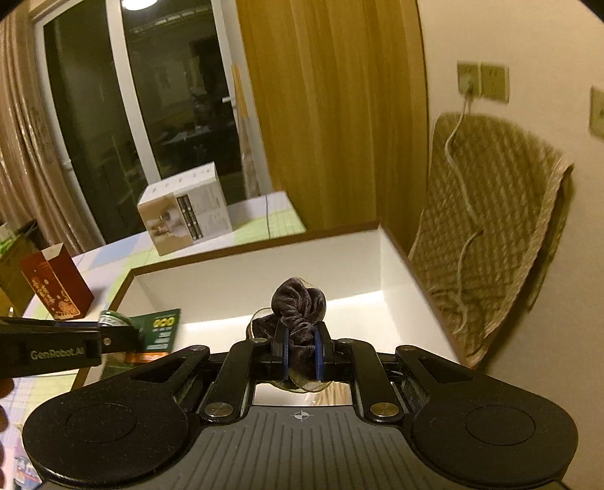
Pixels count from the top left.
Query: Which one is closer up, the spot at (98,264) or the scrunchie at (298,305)?
Result: Closer: the scrunchie at (298,305)
Query: which is nearer, the spot at (251,353) or the spot at (490,178)
Result: The spot at (251,353) is closer to the camera.
Query: The spot at (212,350) closer than the spot at (495,324)? (Y/N)
Result: Y.
Query: At what distance from the camera does the spot at (231,321) appear?
Result: I'd say 40.8 cm.
